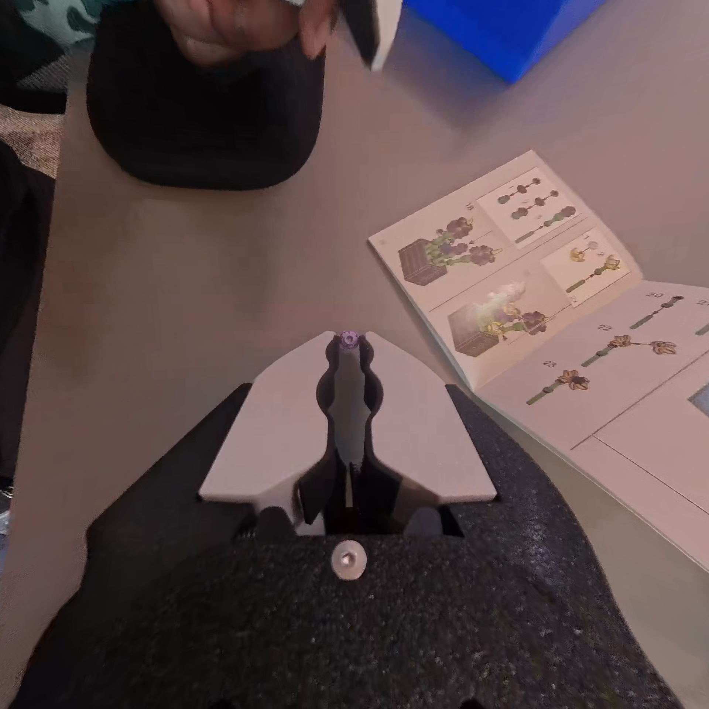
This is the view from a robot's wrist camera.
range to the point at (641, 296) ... 157 millimetres
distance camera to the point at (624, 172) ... 183 millimetres
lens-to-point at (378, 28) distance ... 72 millimetres
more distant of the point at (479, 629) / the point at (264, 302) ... the point at (264, 302)
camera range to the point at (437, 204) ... 173 millimetres
